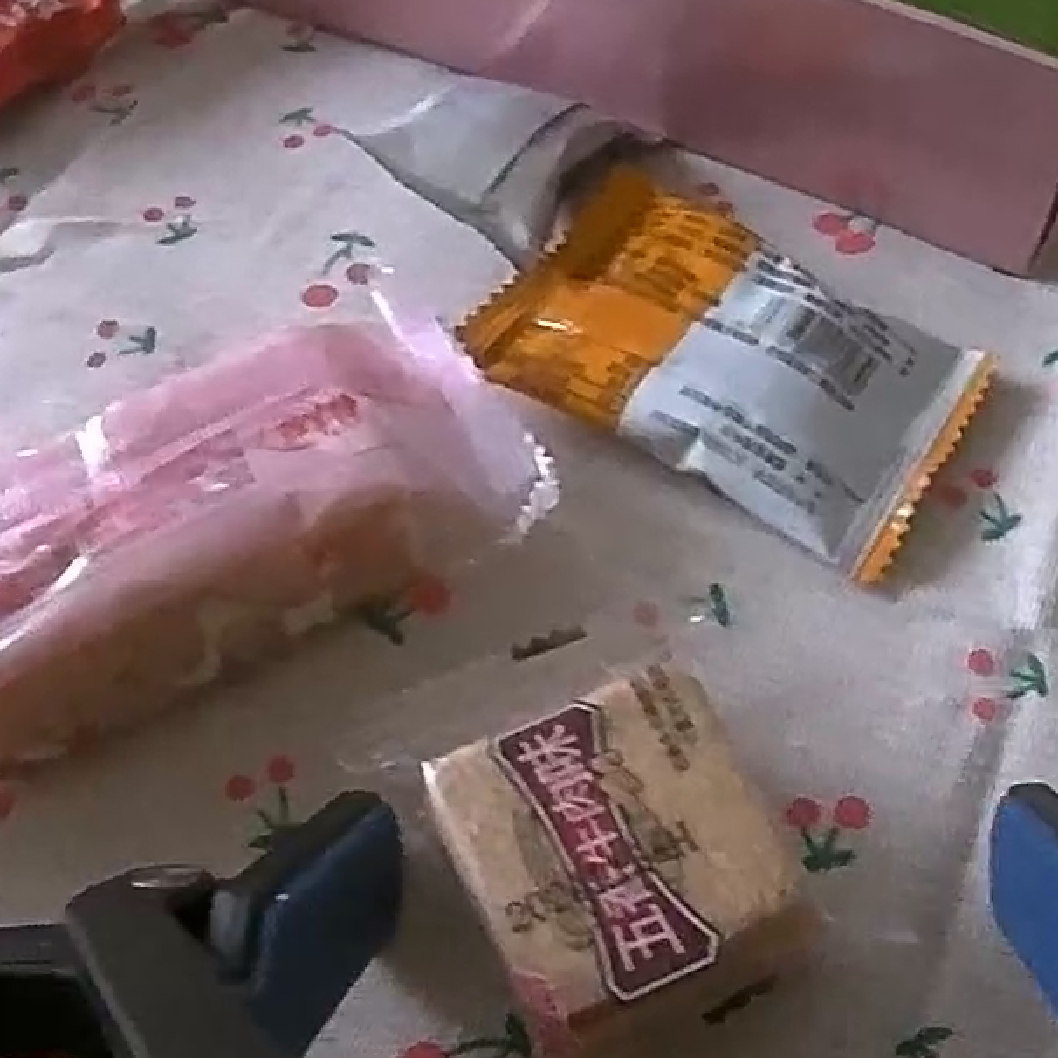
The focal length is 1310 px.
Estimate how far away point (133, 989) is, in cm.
7.5
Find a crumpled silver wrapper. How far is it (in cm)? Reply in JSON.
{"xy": [491, 158], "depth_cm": 20.3}
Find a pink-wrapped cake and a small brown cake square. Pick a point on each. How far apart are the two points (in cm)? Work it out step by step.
Pink-wrapped cake: at (175, 535), depth ≈ 15.4 cm
Small brown cake square: at (624, 847), depth ≈ 13.9 cm
Gap in the image plane ≈ 6.7 cm
Depth gap = 15.4 − 13.9 = 1.5 cm
Straight-line distance = √(gap in the image plane² + depth gap²) = √(6.7² + 1.5²) = 6.9 cm
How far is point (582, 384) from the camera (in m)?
0.19
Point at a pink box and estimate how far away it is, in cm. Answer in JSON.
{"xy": [700, 63], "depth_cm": 21.7}
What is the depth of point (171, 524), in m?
0.15
